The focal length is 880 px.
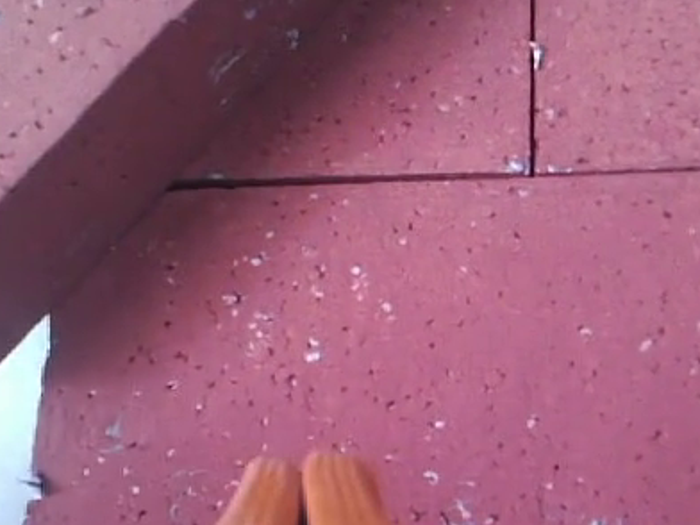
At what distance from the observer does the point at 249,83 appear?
0.241 meters

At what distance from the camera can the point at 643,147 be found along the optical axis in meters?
0.223

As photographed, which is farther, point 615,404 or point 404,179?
point 404,179

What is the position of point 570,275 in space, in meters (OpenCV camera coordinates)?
(0.054, 0.003, 0.218)

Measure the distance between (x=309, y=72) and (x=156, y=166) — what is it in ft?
0.165

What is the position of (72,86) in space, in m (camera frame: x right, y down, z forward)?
(-0.064, -0.040, 0.201)

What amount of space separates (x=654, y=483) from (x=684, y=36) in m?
0.111

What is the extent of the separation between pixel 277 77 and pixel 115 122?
55 millimetres

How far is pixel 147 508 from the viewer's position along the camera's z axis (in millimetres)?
221

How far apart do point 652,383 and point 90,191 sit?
14.3 cm

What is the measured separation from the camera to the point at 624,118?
0.225m

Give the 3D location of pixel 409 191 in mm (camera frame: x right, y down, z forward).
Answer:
(16, -18, 232)

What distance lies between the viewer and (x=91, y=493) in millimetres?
225

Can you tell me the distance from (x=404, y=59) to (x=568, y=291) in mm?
77

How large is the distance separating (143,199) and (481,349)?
99 millimetres

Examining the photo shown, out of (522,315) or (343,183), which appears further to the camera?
(343,183)

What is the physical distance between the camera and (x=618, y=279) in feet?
0.706

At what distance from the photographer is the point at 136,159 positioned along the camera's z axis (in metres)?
0.225

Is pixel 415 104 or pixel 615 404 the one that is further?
pixel 415 104

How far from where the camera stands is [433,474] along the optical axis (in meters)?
0.210

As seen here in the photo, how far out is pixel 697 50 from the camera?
0.227 meters
